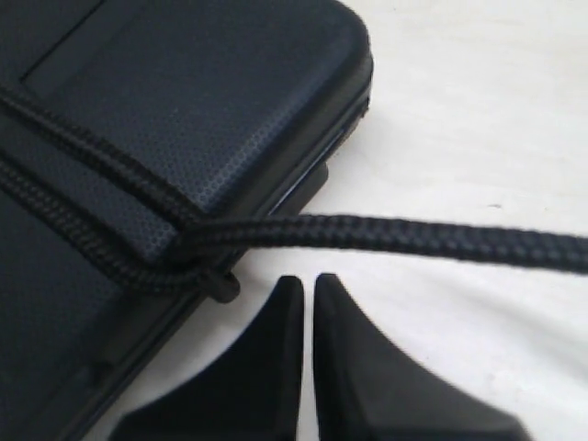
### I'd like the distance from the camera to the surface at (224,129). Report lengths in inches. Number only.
4.7

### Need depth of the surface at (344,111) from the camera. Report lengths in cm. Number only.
13.2

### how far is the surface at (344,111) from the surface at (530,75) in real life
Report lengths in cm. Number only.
10.9

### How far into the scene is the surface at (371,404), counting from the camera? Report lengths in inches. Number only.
2.3

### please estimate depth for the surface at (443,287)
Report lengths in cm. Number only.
17.1

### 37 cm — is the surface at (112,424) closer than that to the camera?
Yes

